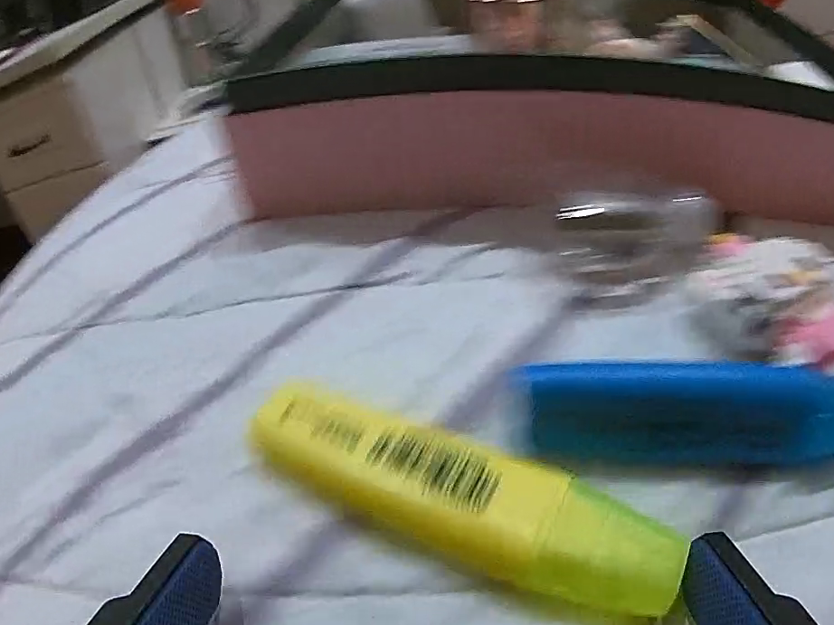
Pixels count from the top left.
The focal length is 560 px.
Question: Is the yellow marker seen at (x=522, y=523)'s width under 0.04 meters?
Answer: yep

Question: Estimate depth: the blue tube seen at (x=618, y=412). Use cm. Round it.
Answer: 12 centimeters from the camera.

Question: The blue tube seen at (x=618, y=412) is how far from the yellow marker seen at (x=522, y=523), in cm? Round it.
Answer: ~4 centimeters

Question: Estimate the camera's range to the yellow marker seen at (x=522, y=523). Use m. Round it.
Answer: Estimated at 0.11 meters.

